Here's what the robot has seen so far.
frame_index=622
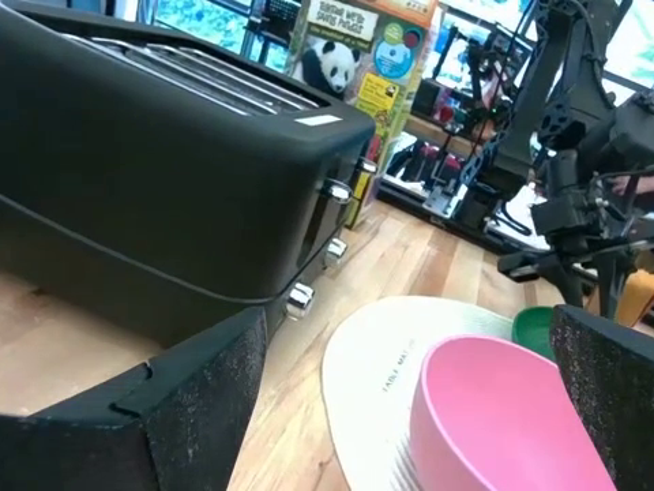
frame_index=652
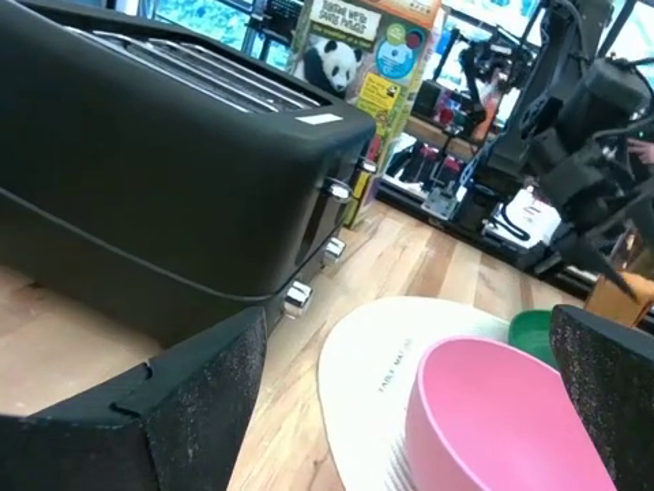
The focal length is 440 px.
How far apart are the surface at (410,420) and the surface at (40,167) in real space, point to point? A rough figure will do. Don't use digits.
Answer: two hundred sixty millimetres
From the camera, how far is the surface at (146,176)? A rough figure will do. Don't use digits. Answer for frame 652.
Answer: two hundred fifty-five millimetres
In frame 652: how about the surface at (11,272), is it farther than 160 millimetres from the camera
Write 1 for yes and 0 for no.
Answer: 1
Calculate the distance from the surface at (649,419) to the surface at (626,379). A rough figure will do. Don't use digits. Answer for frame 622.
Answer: seven millimetres
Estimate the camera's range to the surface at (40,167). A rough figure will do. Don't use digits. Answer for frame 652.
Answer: two hundred seventy-two millimetres
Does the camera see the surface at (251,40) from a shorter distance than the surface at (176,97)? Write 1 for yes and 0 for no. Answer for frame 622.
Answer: 0
